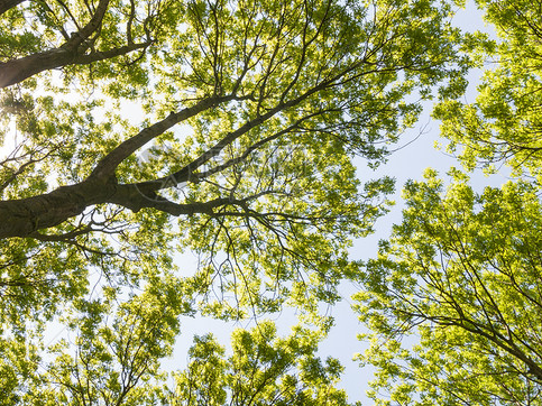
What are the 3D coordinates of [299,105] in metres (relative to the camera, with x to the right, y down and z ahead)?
(0.57, -2.19, 9.45)

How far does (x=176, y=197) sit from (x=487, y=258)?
657cm

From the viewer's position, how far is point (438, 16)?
841 centimetres

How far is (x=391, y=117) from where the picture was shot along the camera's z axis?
8752mm

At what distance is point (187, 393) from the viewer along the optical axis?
28.0 feet

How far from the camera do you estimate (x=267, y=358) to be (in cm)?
890

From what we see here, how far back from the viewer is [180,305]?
891 cm

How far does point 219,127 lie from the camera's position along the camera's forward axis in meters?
10.1

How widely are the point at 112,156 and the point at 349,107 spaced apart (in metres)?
4.90

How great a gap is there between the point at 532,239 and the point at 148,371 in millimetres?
8164

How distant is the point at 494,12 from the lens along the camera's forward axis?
8170 mm

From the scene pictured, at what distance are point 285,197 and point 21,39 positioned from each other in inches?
232

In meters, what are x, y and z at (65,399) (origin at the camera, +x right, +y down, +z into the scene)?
(-4.10, 3.88, 8.23)

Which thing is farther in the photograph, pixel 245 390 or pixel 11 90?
pixel 245 390

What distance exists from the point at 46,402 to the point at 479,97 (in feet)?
36.1

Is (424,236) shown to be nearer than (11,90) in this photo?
No

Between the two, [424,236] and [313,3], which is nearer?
[313,3]

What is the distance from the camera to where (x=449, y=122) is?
958 cm

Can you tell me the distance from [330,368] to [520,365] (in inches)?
155

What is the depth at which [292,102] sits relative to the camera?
25.2 ft

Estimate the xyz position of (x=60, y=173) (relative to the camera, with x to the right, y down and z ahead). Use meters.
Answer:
(-4.69, -0.67, 8.83)
